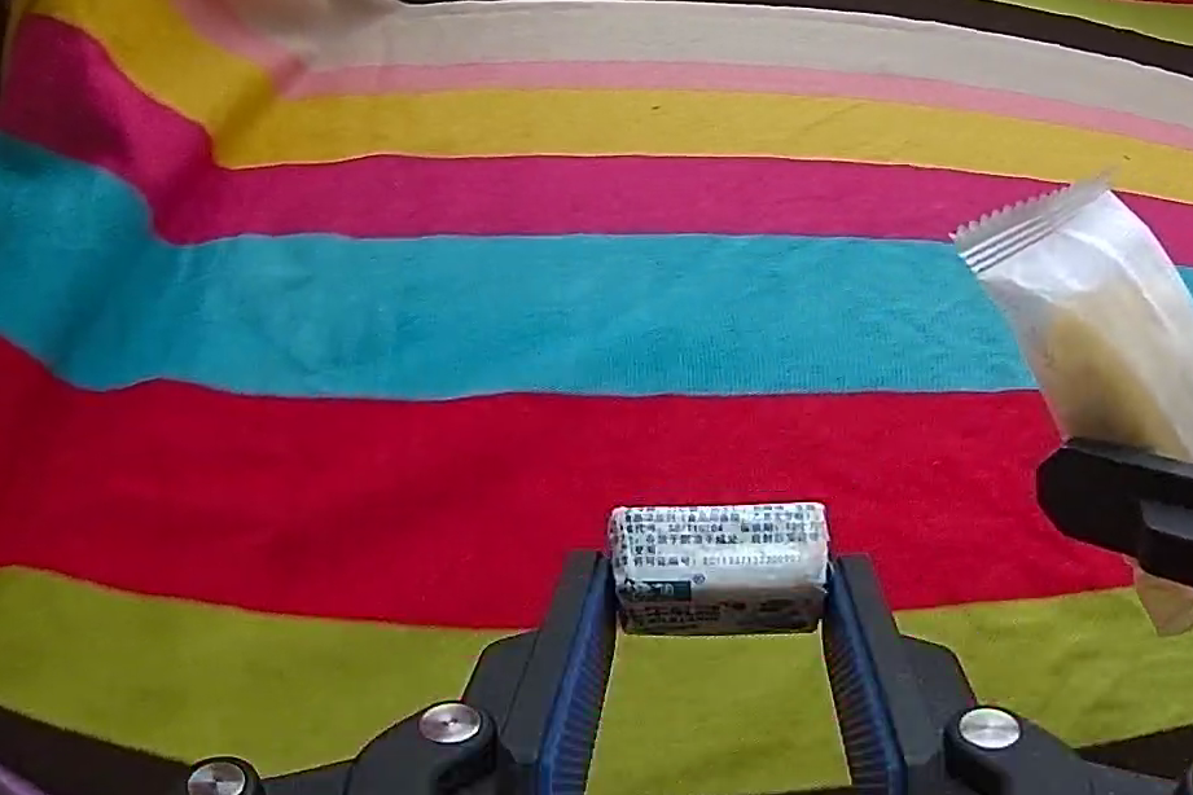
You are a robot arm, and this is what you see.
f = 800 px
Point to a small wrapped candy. <716, 570>
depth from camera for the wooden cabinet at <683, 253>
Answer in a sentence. I don't see any wooden cabinet in this image.
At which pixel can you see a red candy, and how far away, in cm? I don't see a red candy.
